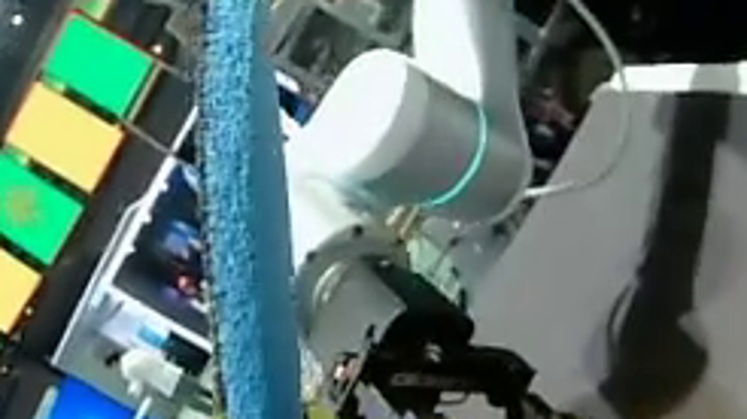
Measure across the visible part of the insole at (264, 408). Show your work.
Actual span ~ 1.1 cm
Edge pixels: (224, 412), (303, 405)
Apparent span = sqrt((303 - 224)**2 + (412 - 405)**2) = 79 px
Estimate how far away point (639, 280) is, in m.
0.618
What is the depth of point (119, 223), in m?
7.146
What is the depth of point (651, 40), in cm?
194.0
